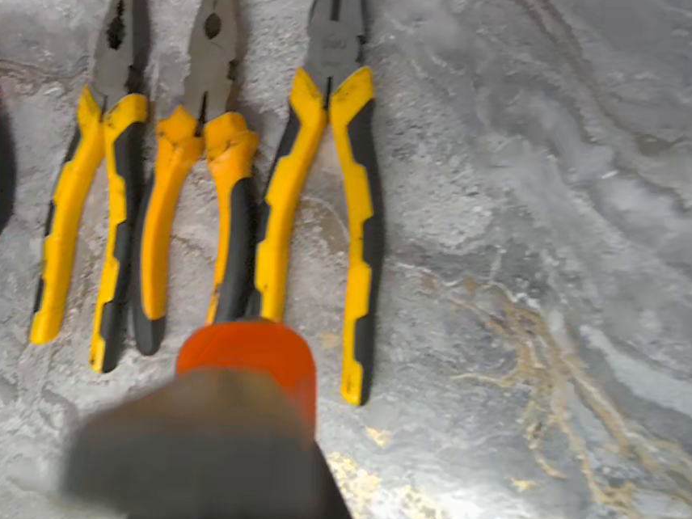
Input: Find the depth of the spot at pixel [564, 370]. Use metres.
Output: approx. 0.227m
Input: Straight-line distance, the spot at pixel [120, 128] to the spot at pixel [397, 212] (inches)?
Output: approx. 5.2in
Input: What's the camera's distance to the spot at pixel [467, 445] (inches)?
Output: approx. 9.3in
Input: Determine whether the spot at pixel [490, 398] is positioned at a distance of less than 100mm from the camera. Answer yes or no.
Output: no
